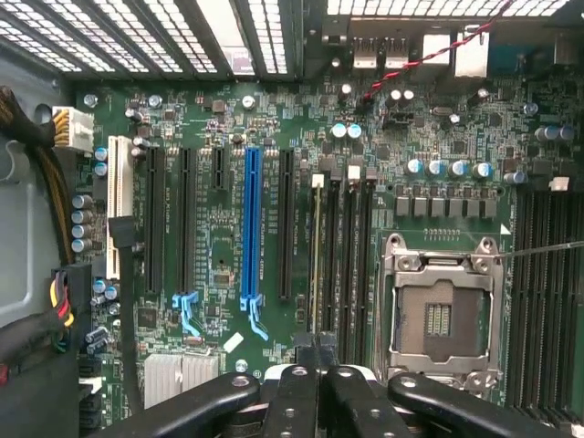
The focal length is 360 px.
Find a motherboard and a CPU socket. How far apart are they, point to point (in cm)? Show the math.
Motherboard: at (295, 209), depth ≈ 22.3 cm
CPU socket: at (447, 294), depth ≈ 21.8 cm
Gap across the image ≈ 10.6 cm
Depth gap = 22.3 - 21.8 = 0.5 cm
Total distance = √(gap across the image² + depth gap²) = √(10.6² + 0.5²) = 10.6 cm
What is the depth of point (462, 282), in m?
0.215
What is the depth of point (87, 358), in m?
0.231
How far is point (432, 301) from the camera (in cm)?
21.9
